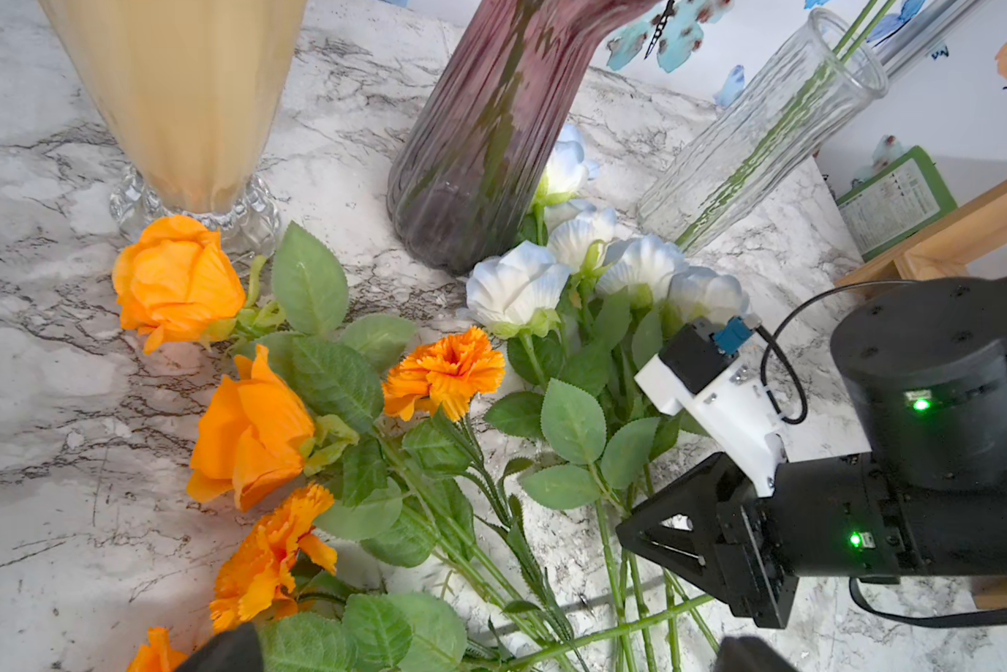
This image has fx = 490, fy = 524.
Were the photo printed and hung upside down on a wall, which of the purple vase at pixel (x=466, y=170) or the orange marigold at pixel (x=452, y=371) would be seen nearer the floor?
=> the purple vase
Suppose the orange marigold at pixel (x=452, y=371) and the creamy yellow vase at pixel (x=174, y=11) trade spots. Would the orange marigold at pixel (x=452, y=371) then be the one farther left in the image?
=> yes
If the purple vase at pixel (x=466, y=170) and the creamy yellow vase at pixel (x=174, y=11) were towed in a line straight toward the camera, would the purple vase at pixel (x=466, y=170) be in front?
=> no
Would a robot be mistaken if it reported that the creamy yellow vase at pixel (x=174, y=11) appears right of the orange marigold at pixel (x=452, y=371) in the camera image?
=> yes
